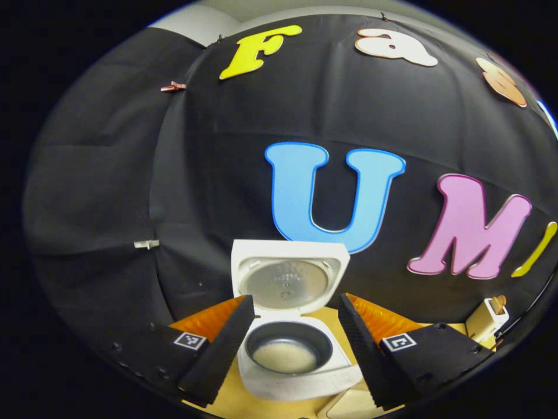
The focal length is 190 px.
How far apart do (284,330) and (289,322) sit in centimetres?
3.5

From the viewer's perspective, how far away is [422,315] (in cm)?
39.9

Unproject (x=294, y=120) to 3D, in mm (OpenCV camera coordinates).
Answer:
(32, -243, 399)

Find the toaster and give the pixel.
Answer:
[487,319]

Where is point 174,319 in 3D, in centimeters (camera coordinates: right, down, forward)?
(-50.1, 56.2, 61.5)

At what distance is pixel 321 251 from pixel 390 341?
0.883ft

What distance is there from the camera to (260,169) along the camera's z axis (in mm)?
479

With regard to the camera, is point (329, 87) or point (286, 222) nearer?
point (329, 87)

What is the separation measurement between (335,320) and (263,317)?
32.4cm

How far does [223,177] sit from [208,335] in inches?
20.66

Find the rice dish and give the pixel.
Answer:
[354, 407]

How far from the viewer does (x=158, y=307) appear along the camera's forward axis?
22.49 inches

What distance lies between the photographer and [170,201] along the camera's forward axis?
0.616 meters

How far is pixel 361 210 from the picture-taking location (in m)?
0.391

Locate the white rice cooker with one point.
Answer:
[299,378]

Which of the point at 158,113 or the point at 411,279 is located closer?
the point at 411,279

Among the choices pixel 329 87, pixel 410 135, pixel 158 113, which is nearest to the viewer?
pixel 410 135

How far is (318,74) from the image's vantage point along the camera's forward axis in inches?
13.07

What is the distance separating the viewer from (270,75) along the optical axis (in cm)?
38.4

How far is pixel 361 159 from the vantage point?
1.163 feet
